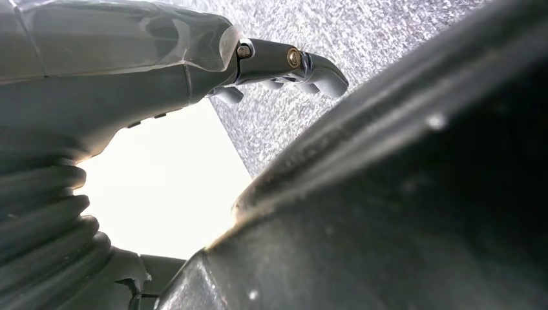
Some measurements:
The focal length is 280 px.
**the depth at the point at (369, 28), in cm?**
38.7 cm.

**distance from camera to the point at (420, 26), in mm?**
346 mm.

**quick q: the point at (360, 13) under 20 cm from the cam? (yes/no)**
No.

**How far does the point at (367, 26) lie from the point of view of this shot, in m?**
0.388 m.

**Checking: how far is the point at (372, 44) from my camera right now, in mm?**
390 mm.

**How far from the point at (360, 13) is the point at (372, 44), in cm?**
4.7 cm.

